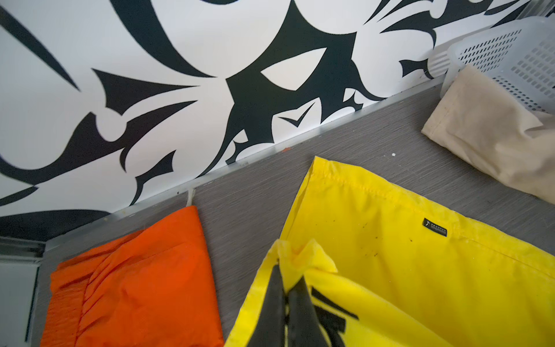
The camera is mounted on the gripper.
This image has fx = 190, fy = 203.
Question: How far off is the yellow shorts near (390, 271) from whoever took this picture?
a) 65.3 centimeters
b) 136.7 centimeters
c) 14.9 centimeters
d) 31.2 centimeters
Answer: d

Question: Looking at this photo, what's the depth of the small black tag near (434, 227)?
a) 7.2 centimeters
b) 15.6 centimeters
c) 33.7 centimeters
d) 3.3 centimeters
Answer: c

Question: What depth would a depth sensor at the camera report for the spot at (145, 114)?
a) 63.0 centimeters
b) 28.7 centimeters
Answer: b

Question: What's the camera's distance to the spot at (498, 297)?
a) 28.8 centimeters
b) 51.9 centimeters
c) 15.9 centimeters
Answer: a

